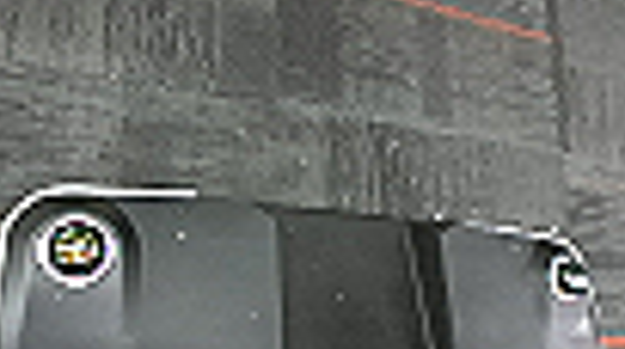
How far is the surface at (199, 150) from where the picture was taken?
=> 30.8 inches.
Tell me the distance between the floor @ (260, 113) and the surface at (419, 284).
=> Straight line: 15.0 inches.
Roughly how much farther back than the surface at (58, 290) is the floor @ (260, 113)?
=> About 17.2 inches further away.
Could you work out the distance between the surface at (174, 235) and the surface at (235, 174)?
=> Around 13.4 inches, point to point.
